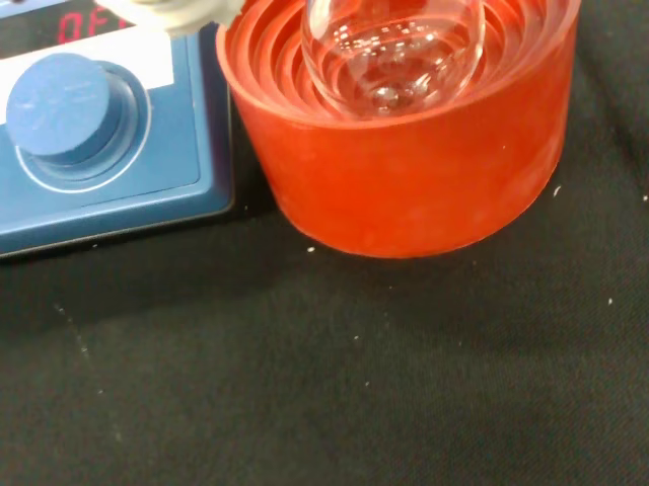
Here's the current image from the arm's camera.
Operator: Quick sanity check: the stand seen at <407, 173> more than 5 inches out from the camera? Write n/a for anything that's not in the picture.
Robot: yep
